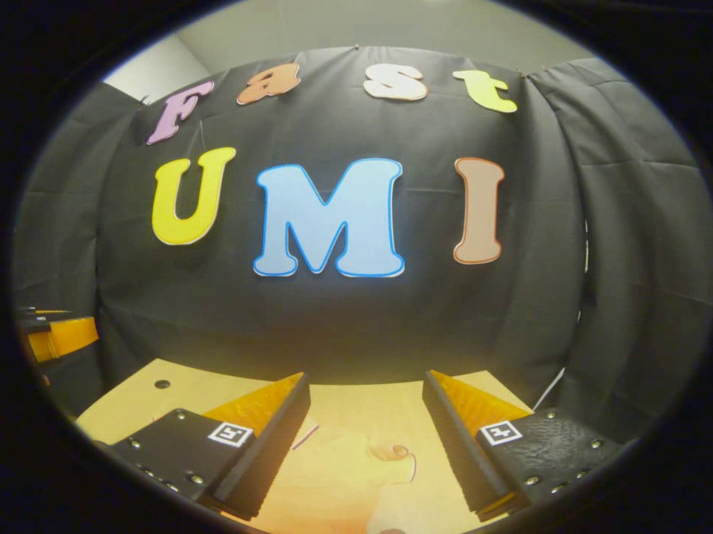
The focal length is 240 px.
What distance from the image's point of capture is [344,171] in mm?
572

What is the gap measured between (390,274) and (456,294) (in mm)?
199

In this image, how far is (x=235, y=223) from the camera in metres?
0.564

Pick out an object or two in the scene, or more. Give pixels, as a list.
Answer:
- thin white cable (548, 389)
- table (137, 400)

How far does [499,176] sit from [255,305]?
80.0cm

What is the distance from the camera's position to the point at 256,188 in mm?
571

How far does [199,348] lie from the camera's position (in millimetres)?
575

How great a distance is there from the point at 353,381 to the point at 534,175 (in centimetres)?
93.3

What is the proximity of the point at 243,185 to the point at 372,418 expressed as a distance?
75.2cm

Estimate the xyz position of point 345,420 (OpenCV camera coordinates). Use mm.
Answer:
(-30, 402, 443)

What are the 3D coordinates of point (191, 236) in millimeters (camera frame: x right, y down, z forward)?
(-464, -101, 552)

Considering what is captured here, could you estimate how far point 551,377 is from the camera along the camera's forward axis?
1.854 ft

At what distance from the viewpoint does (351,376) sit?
2.004 ft

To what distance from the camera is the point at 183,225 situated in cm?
54.9

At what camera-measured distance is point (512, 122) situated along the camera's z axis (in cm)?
56.4
